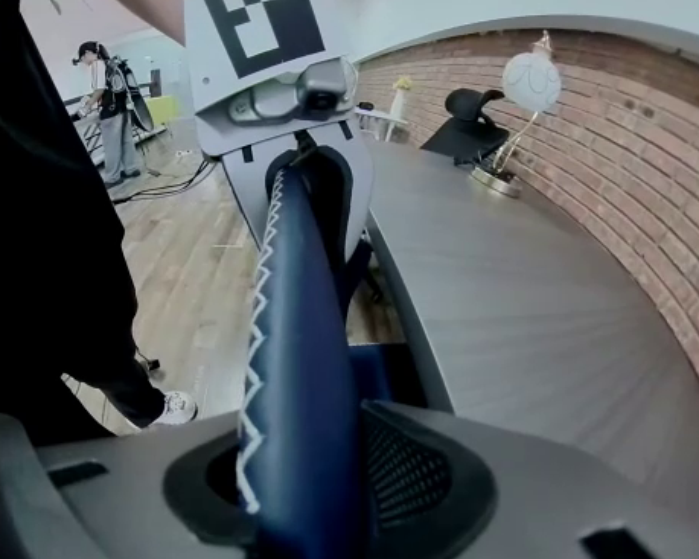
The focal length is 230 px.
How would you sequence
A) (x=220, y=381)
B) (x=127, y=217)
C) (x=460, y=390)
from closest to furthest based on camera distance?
(x=460, y=390) → (x=220, y=381) → (x=127, y=217)

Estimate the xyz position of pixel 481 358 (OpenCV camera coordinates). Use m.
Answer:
(0.090, 0.052, 0.139)

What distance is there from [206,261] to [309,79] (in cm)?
129.3

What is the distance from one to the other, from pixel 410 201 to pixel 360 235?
0.164 meters

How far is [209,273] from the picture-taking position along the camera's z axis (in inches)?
42.52

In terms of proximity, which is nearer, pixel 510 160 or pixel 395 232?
pixel 395 232

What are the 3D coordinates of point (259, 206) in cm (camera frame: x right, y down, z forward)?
(-5.8, -4.8, 13.9)

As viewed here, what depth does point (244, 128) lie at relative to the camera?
12.0 centimetres

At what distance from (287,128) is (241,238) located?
4.519 ft

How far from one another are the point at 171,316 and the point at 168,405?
0.438m

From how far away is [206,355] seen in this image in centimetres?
78.8

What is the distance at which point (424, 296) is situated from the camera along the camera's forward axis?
171 millimetres

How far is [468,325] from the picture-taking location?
158 millimetres

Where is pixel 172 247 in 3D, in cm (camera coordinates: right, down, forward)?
(-106.6, -20.4, 115.5)

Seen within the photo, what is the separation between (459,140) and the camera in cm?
84.8

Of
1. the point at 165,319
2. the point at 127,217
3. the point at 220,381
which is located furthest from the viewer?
the point at 127,217

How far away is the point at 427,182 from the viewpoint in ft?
1.295

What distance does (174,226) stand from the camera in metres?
1.294

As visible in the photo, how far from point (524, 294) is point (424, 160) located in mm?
462

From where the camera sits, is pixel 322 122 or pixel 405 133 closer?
pixel 322 122

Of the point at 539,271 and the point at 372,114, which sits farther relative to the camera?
the point at 372,114

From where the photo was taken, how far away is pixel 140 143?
2.560m

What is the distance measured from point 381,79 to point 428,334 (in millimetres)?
3268
